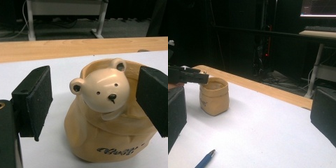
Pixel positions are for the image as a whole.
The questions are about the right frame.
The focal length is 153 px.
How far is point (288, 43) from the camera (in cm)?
182.1
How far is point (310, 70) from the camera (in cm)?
171.6
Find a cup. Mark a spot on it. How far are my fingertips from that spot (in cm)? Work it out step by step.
Where the fingertips would meet: at (244, 92), depth: about 11.2 cm
Cup: at (214, 96), depth: about 36.5 cm
Forward = object depth - fingertip depth = 36.5 - 11.2 = 25.3 cm
Right of the fingertips: about -5.0 cm
Down from the fingertips: about 2.3 cm
Distance = sqrt(forward^2 + right^2 + down^2) = sqrt(25.3^2 + (-5.0)^2 + 2.3^2) = 25.9 cm
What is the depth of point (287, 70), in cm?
193.0
